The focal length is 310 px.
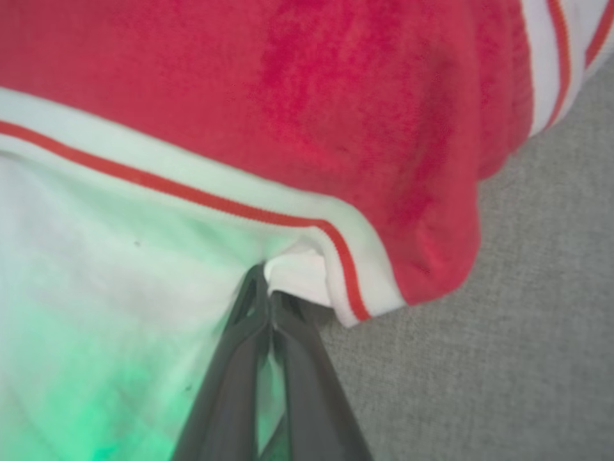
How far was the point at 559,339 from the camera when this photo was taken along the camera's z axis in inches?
3.53

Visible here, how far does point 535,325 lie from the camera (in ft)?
0.297

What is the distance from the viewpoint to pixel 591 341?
0.090 metres

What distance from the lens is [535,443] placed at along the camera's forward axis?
0.084 metres

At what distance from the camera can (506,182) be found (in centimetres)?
9.9

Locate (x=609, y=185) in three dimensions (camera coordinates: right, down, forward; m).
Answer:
(0.090, -0.013, 0.098)

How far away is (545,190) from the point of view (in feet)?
0.322

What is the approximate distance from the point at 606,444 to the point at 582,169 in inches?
3.00

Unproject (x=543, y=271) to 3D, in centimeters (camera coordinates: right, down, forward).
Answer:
(6.6, 1.2, 9.4)

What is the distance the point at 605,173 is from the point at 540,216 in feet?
0.083

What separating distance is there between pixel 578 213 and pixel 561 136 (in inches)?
0.96

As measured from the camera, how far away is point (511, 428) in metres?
0.085

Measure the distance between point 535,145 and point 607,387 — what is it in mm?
70

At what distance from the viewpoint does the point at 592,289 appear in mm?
92

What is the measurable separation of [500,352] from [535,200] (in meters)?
0.045

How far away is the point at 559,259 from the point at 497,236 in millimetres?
17

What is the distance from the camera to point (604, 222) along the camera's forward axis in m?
0.096

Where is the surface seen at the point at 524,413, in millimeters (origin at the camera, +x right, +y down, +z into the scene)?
(56, 47, 86)
